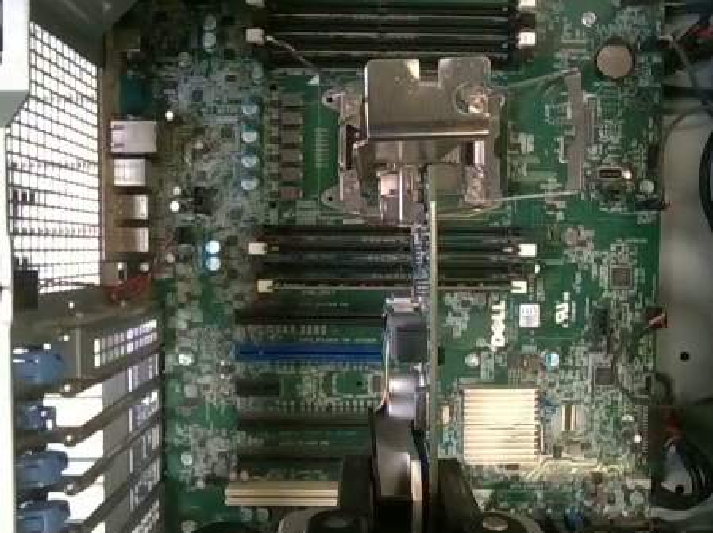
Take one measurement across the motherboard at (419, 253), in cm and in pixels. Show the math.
Physical size ≈ 28.2 cm
Edges: (161, 262), (657, 246)
Size in pixels = √((657 - 161)² + (262 - 246)²) = 496 px
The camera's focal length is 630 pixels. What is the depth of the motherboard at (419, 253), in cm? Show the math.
Distance = focal length · physical size / size in pixels = 630 · 28.2 / 496 = 35.8 cm
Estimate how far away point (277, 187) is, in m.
0.352
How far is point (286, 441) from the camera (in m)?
0.361
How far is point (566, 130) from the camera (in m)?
0.350
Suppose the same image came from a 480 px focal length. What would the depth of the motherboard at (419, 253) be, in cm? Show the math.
Distance = focal length · physical size / size in pixels = 480 · 28.2 / 496 = 27.3 cm
